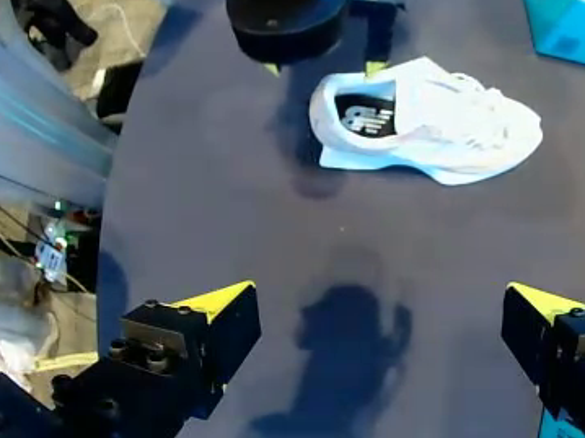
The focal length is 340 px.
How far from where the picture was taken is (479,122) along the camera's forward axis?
1.044ft

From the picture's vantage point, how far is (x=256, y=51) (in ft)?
0.56

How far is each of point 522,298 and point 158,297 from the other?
0.44 metres

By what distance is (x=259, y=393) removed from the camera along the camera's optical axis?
40.3 cm

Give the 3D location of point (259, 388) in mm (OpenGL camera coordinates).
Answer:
(-53, -216, -404)

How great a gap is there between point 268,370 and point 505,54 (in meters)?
0.56

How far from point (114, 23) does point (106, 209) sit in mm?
1665

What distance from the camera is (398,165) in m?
0.41

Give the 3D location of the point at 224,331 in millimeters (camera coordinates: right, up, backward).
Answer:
(-21, -33, -95)

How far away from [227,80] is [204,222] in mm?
204

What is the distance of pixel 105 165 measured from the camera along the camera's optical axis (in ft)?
2.64

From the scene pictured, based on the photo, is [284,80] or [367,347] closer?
[367,347]

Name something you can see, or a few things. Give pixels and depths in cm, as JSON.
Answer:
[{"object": "shoe", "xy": [426, 124], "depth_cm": 30.0}]

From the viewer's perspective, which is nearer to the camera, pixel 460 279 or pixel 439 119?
pixel 439 119

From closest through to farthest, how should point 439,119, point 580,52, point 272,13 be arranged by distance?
point 272,13, point 439,119, point 580,52

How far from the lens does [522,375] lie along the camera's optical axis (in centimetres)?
34.1

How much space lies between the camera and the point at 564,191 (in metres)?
0.36

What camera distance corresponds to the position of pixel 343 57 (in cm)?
44.0
